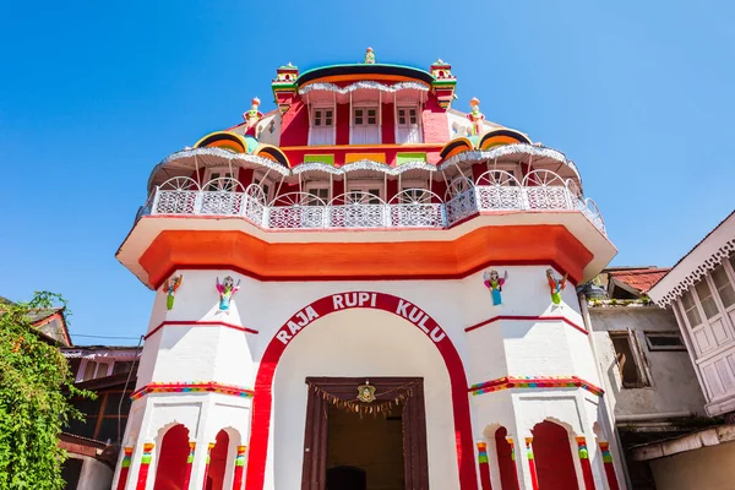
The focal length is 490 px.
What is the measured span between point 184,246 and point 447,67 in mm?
11918

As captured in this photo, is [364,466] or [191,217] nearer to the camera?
[191,217]

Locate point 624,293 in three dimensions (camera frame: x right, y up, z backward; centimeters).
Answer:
(860, -162, -1659)

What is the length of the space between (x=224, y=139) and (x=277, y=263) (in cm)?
466

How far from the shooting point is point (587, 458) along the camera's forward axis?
1062cm

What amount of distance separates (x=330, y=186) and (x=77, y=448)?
9.48m

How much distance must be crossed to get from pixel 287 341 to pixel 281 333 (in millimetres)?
251

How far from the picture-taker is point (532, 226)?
12656 mm

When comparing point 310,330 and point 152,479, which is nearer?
point 152,479

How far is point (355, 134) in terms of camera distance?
17078 mm

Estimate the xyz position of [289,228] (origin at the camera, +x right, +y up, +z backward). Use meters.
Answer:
(-2.05, 0.44, -13.04)

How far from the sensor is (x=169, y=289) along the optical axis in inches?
494

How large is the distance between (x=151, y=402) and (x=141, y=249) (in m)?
4.50

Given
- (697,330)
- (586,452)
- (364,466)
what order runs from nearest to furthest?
(586,452) → (697,330) → (364,466)

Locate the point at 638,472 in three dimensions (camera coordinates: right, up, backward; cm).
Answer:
(695, -582, -1267)

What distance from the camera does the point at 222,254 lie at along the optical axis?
1276cm

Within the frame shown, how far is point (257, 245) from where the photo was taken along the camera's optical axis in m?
13.1

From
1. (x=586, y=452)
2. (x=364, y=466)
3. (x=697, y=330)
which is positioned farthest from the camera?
(x=364, y=466)

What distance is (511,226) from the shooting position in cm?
1259

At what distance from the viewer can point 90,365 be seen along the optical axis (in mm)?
20234

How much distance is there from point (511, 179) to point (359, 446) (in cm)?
986

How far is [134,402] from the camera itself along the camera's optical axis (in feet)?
39.7

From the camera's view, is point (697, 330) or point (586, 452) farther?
point (697, 330)
